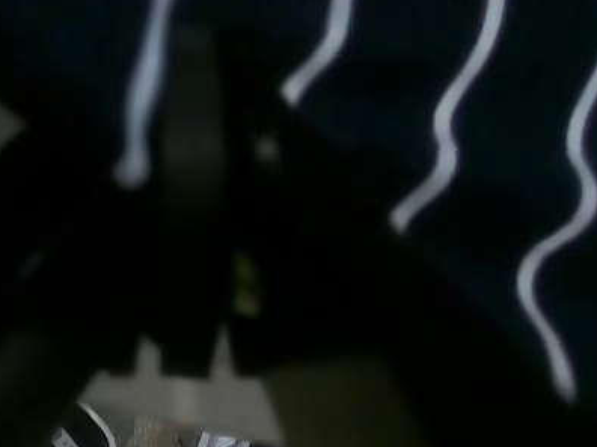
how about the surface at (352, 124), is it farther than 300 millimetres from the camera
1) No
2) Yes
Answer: 1
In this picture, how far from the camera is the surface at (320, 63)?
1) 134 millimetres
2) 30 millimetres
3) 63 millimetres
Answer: 1
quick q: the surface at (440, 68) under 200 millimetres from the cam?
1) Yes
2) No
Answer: 1
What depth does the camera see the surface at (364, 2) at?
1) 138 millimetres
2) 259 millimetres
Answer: 1
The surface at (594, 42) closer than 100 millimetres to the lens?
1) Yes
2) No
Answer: 2
